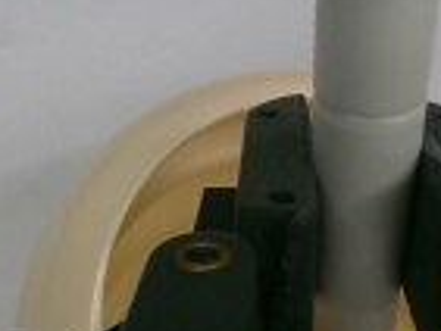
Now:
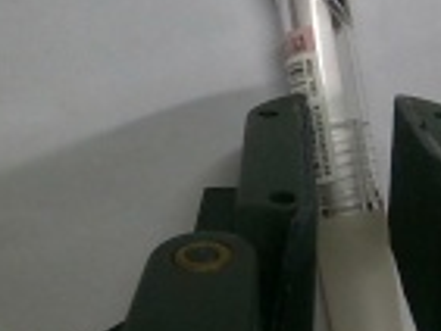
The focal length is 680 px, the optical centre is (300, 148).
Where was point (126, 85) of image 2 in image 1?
out of view
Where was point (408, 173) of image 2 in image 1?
on the gripper
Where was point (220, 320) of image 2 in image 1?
on the gripper
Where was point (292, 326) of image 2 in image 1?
on the gripper
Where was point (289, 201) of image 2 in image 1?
on the gripper
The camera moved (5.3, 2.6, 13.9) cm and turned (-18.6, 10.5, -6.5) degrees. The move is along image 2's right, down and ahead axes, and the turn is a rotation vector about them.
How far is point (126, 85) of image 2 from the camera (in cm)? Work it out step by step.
Same point in image 1: out of view, so can't triangulate
Estimated depth ≈ 9.9 cm
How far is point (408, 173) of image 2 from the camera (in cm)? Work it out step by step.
Same point in image 1: it moves with the camera, so can't triangulate
Estimated depth ≈ 9.0 cm
